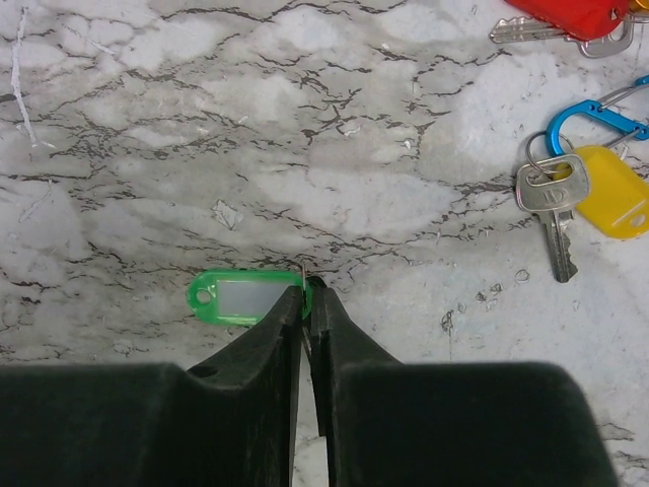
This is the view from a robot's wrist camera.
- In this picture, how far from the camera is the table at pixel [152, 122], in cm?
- The depth is 14.1 cm.
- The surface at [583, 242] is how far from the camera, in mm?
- Close to 162 mm.
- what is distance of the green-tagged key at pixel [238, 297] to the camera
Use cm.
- It's roughly 15.6 cm from the lens.
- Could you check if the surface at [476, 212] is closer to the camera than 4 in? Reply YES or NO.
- NO
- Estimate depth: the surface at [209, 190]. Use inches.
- About 5.8 in.
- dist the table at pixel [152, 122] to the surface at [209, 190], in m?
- Best guess: 0.031 m.
